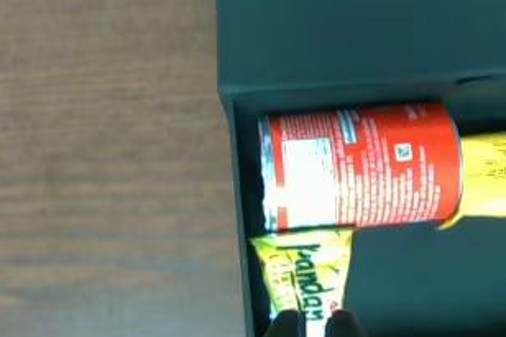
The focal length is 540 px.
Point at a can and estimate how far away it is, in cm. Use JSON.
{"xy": [362, 165], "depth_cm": 26.6}
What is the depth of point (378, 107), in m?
0.288
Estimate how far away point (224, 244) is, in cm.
32.4
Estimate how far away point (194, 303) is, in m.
0.317
